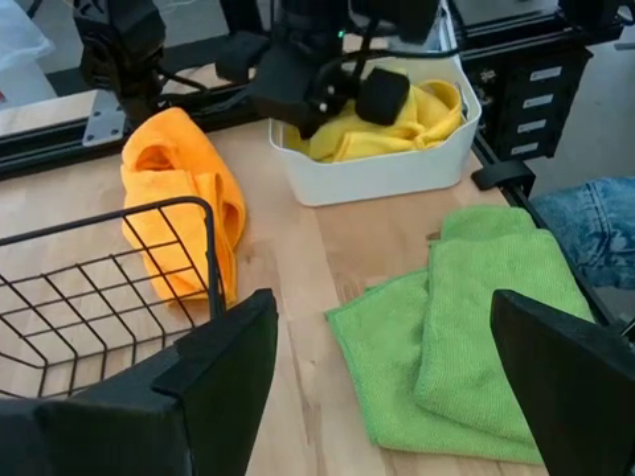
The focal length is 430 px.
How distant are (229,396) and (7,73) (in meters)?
2.484

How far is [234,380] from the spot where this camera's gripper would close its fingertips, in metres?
0.045

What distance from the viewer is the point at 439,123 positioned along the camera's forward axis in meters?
0.415

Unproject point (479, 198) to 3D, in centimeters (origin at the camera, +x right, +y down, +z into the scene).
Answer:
(16.3, -3.9, 42.1)

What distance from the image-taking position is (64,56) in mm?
2665

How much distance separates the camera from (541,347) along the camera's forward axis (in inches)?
3.15

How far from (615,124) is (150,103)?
1926 millimetres

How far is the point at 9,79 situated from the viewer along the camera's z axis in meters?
2.023

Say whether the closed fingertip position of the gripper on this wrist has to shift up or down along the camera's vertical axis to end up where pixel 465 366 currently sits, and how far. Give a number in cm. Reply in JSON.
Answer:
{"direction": "down", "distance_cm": 6.6}

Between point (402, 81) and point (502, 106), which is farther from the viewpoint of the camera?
point (502, 106)

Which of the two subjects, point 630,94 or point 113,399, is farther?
point 630,94

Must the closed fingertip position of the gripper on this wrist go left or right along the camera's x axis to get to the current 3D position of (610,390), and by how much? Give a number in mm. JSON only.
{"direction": "right", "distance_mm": 27}

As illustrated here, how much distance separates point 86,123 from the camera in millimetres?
589

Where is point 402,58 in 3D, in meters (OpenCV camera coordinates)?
(0.094, -0.197, 0.465)

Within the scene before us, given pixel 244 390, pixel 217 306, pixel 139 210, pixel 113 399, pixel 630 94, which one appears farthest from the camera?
pixel 630 94

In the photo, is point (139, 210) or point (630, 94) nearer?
point (139, 210)

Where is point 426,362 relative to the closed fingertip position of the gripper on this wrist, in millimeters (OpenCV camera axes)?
(56, 64, 176)

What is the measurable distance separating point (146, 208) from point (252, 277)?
0.421 ft

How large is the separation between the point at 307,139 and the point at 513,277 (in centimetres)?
22.9

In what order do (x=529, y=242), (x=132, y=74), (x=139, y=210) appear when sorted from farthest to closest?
(x=132, y=74), (x=529, y=242), (x=139, y=210)

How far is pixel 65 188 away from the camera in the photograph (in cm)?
53.4

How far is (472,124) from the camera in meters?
0.395

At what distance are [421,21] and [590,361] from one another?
32.1cm

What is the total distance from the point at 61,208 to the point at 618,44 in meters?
2.651

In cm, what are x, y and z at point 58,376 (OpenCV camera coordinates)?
(-21.5, 11.5, 36.9)

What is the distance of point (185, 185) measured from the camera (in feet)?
1.341

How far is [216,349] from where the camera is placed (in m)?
0.074
